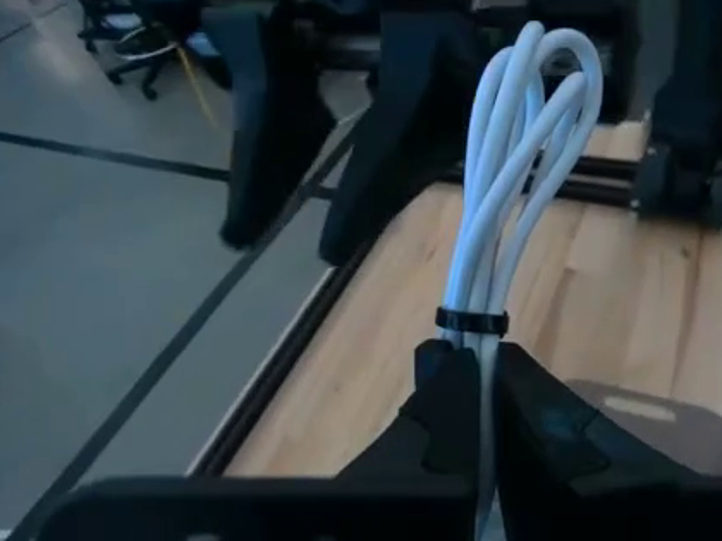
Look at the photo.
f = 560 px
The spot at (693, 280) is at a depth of 1.9 feet.
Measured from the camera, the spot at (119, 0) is 13.2 feet away.
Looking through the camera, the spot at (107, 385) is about 6.5 feet away.
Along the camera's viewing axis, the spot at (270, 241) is 7.6 feet out.
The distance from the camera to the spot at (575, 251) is 2.2 feet.
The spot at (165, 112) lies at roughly 11.0 feet from the camera.
